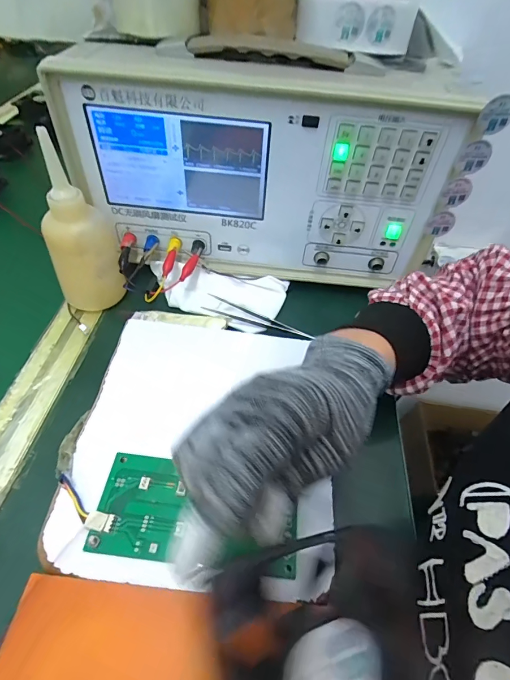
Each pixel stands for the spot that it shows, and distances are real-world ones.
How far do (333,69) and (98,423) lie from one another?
0.355 metres

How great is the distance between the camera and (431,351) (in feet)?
0.917

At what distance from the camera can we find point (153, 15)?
31.7cm

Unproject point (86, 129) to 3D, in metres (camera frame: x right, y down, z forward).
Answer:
(-0.147, -0.184, 0.325)

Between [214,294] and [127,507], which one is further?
[214,294]

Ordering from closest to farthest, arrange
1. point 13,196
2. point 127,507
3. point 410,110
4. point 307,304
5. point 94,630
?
point 94,630 < point 127,507 < point 410,110 < point 307,304 < point 13,196

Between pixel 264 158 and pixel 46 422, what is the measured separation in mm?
294

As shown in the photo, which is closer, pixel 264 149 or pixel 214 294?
pixel 264 149

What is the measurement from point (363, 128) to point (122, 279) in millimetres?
258

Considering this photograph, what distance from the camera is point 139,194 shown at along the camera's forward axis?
0.367 m

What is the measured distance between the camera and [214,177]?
349mm

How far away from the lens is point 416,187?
0.331 metres

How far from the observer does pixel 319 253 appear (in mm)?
397

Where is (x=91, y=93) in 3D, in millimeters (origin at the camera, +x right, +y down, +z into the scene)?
(-133, -201, 303)

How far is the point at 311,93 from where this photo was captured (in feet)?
0.926

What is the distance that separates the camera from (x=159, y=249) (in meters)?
0.410

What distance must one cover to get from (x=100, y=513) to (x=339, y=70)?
1.288ft

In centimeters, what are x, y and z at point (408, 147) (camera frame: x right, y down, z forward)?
(12.8, -16.1, 31.0)

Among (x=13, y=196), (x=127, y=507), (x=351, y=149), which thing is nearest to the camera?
(x=127, y=507)

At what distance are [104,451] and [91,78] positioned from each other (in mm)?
293

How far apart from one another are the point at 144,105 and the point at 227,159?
7.8 cm

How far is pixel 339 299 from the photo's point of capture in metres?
0.410
